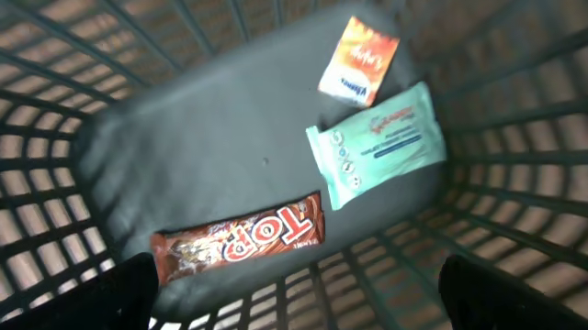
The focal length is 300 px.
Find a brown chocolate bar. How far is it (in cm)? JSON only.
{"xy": [238, 249], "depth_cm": 28.8}
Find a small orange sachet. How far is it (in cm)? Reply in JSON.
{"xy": [359, 60], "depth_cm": 28.1}
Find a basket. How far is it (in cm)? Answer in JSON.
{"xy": [64, 63], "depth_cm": 21.1}
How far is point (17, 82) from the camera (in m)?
0.208
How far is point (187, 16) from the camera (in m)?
0.219
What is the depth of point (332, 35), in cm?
30.7
